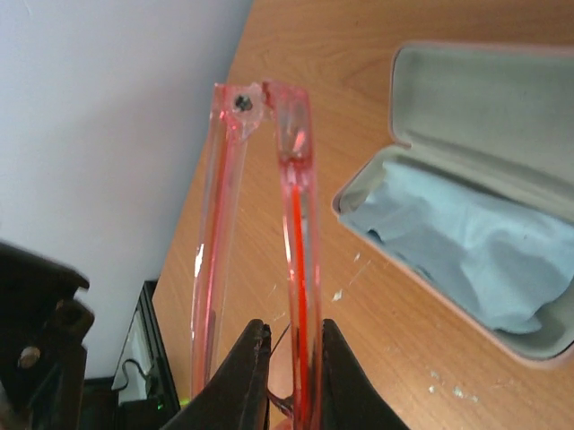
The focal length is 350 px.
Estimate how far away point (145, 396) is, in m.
0.620
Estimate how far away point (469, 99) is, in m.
0.207
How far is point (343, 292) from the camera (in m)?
0.291
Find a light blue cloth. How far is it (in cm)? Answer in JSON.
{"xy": [499, 255], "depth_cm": 17.5}
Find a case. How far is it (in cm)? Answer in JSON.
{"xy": [481, 112], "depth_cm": 20.3}
